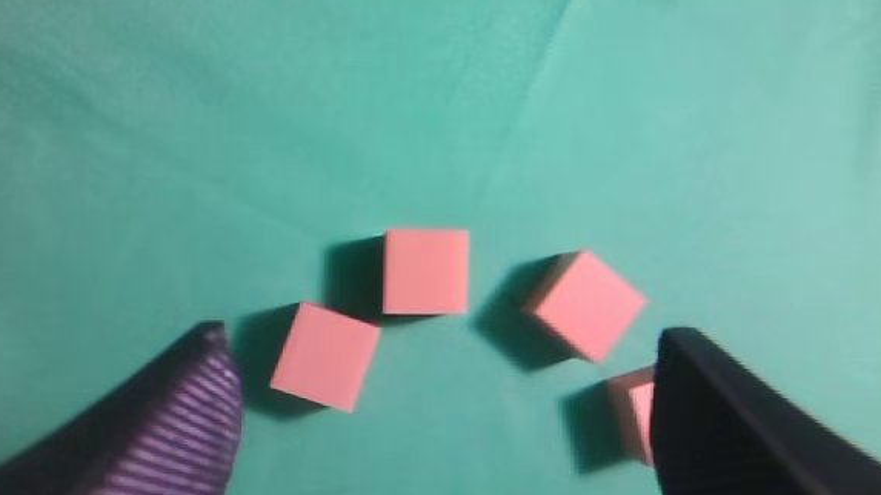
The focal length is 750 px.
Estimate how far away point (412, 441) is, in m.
0.296
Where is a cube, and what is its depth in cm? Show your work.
Pixel: (328, 352)
Endpoints: (310, 400), (341, 314)
Apparent size = sqrt((341 - 310)^2 + (400 - 314)^2) = 91 px
True size ≈ 3.1 cm
Distance = focal length * true size / apparent size = 750 * 3.1 / 91 = 25.5 cm
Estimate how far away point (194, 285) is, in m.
0.295
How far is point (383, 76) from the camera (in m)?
0.318
